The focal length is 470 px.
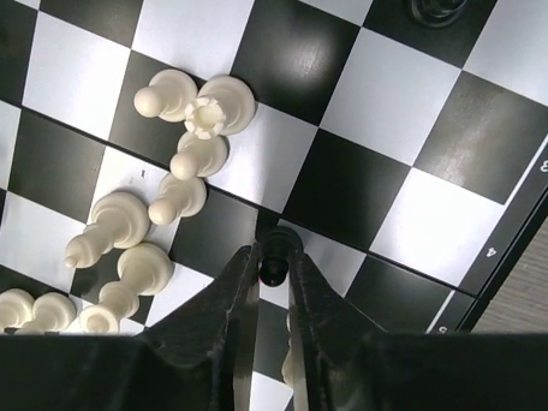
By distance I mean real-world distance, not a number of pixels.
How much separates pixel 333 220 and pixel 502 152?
55 millimetres

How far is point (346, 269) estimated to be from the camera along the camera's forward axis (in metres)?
0.160

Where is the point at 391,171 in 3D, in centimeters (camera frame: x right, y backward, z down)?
(3.6, -14.6, -1.1)

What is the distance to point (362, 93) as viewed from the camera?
0.139 m

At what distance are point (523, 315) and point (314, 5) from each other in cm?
13.4

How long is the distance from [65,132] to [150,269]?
5.4 centimetres

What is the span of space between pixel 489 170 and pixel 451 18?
4.6cm

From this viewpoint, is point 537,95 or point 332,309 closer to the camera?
point 332,309

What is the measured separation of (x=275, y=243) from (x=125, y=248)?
0.188 ft

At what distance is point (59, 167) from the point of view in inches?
6.41

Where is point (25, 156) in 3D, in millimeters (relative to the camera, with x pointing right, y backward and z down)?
(-86, -164, -17)

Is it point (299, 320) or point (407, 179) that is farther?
point (407, 179)

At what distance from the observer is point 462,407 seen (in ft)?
0.101

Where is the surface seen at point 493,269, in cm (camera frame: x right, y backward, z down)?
(7.2, -15.2, 2.1)

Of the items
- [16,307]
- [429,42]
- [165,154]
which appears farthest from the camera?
[16,307]

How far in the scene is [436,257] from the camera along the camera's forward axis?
15.4 centimetres

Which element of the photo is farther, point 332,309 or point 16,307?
point 16,307

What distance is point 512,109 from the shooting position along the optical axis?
0.135m

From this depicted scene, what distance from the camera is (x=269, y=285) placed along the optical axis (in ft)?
0.470

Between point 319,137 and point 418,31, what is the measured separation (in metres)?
0.041

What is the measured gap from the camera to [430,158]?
0.469 ft

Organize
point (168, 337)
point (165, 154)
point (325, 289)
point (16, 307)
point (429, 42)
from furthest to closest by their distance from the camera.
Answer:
1. point (16, 307)
2. point (165, 154)
3. point (429, 42)
4. point (325, 289)
5. point (168, 337)

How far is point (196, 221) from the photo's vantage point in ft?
0.532
